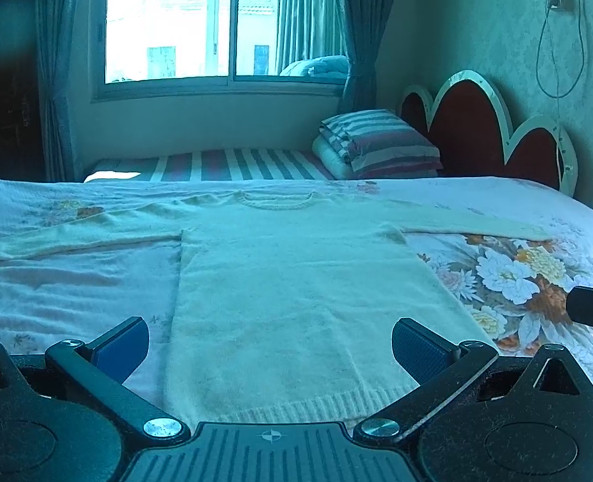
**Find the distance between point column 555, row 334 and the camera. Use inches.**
Roughly 16.0 in.

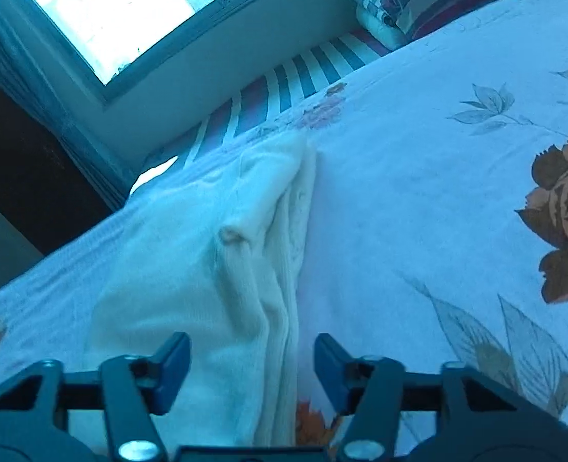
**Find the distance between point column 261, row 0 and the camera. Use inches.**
Roughly 64.2 in.

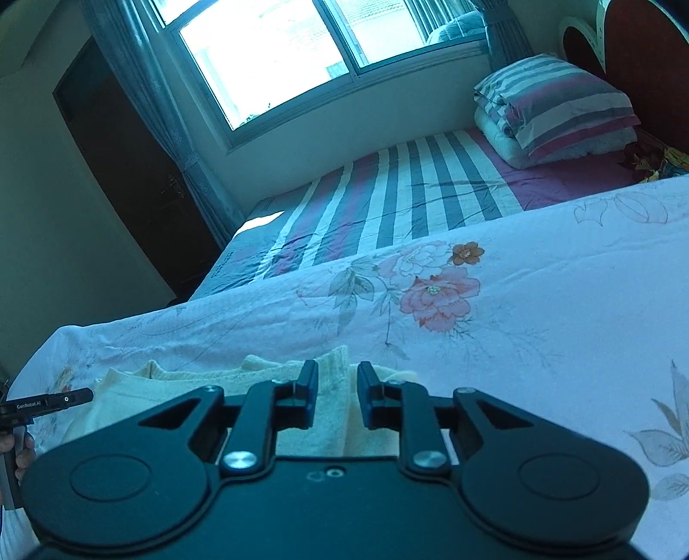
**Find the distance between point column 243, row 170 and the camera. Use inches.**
Roughly 71.2 in.

